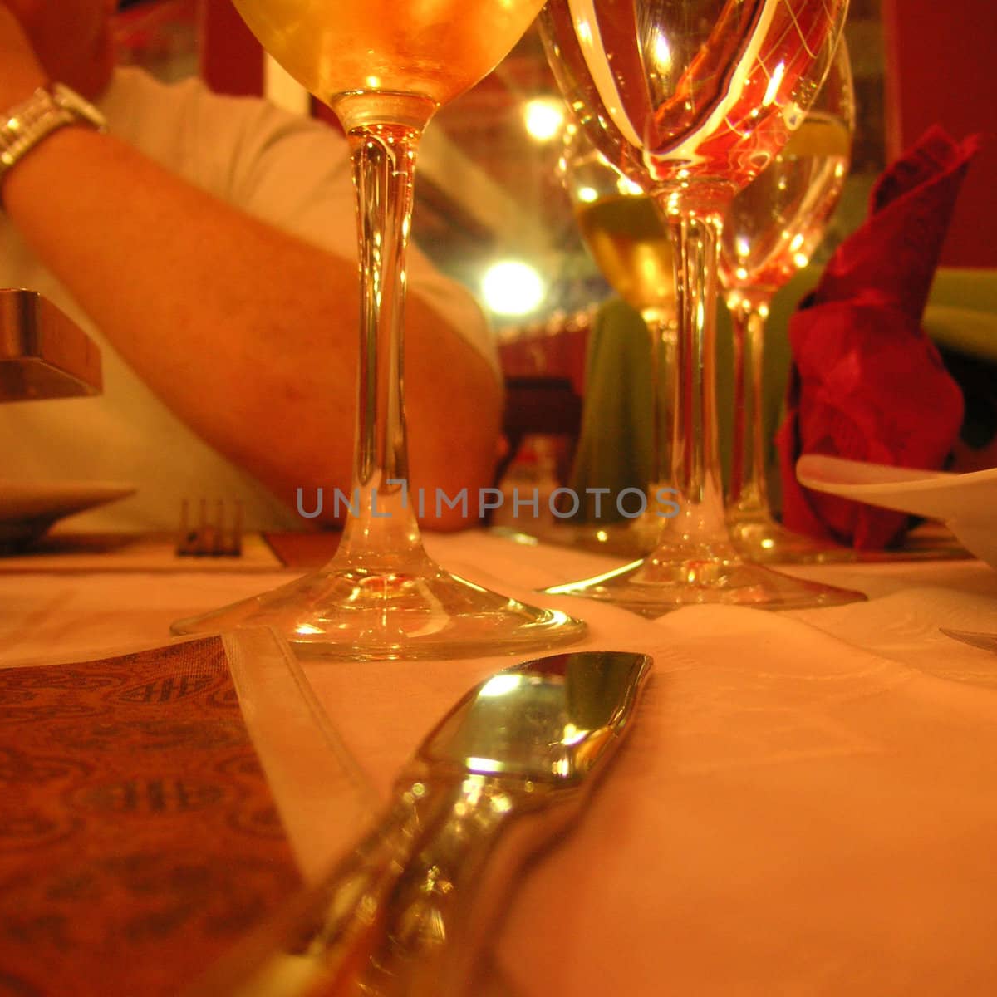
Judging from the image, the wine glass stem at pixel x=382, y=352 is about 85 mm long.
